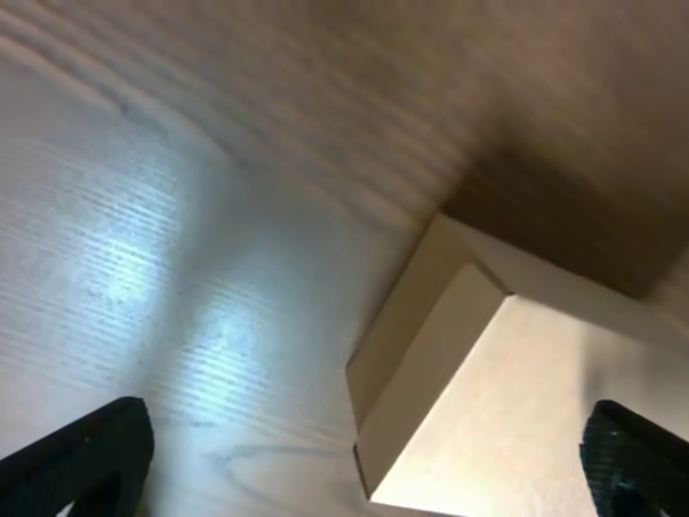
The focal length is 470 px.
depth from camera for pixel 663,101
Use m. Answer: In camera coordinates, pixel 663,101 has a depth of 0.276 m.
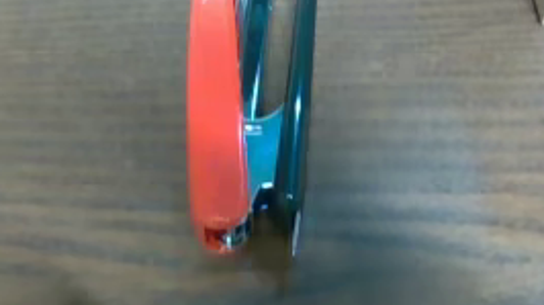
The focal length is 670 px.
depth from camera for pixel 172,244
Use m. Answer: In camera coordinates, pixel 172,244 has a depth of 0.185 m.
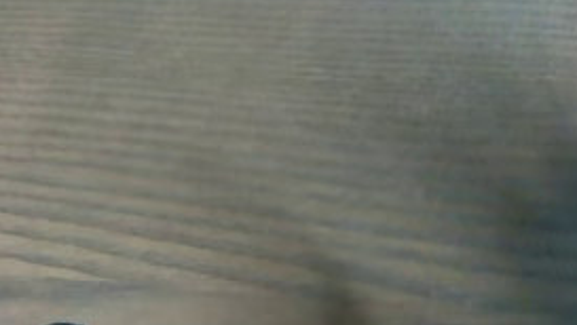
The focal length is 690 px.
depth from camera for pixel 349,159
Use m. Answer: In camera coordinates, pixel 349,159 has a depth of 0.218 m.
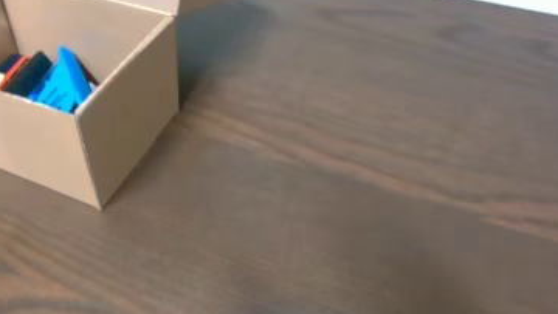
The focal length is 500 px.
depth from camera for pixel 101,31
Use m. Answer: In camera coordinates, pixel 101,31 has a depth of 0.433 m.
